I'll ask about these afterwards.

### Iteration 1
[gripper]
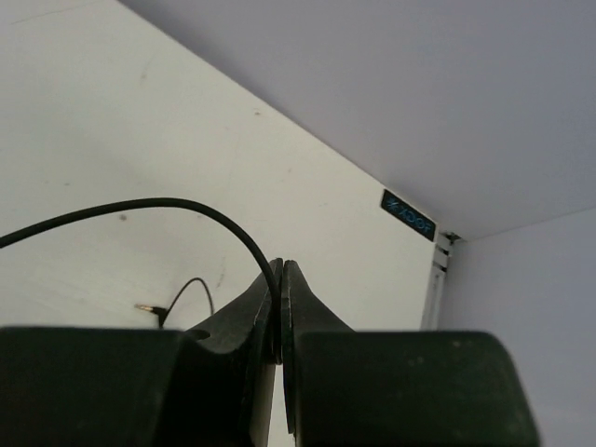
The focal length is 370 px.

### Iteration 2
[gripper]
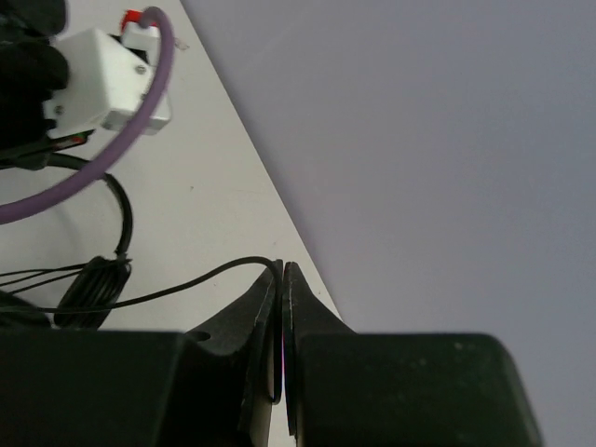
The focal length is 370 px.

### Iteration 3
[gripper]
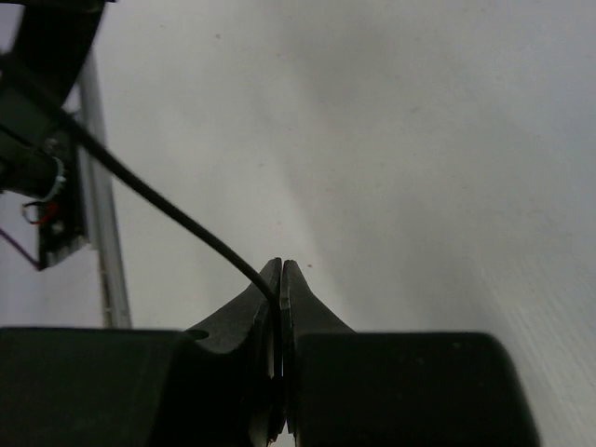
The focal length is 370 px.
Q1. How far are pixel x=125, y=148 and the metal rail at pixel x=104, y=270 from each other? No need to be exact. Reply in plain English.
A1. Close to 0.16m.

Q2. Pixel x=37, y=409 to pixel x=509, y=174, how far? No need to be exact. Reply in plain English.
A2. It comes to 0.29m.

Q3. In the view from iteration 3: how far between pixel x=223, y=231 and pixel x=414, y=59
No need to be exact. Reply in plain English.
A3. Roughly 0.23m.

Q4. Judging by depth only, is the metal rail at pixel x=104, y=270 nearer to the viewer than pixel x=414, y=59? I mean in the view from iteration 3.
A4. no

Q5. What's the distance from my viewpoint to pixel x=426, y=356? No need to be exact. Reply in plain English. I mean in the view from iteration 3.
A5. Approximately 0.03m.

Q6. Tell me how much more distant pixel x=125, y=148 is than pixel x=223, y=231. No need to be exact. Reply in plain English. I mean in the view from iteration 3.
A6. Roughly 0.11m.

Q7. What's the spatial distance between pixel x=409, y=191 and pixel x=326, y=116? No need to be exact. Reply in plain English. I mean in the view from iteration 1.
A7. 0.17m or so.

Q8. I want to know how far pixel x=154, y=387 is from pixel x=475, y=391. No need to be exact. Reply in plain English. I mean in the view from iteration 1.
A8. Looks like 0.03m.

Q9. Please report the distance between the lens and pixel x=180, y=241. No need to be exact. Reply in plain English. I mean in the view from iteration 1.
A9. Estimated at 0.37m.

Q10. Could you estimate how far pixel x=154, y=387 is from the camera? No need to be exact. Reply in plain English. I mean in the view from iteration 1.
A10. About 0.03m from the camera.

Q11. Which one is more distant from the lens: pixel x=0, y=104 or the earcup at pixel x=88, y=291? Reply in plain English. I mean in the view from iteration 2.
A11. The earcup at pixel x=88, y=291 sits farther back.

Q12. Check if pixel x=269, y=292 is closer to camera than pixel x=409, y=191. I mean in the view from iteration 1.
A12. yes

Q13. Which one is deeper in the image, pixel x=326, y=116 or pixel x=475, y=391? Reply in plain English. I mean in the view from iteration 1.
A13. The farther one is pixel x=326, y=116.

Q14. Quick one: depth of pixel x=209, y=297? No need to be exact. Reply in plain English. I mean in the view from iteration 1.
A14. About 0.36m from the camera.

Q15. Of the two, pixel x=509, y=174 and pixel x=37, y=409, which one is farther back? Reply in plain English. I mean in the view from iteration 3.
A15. My answer is pixel x=509, y=174.

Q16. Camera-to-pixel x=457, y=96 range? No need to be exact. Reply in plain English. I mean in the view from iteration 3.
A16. It's 0.29m away.

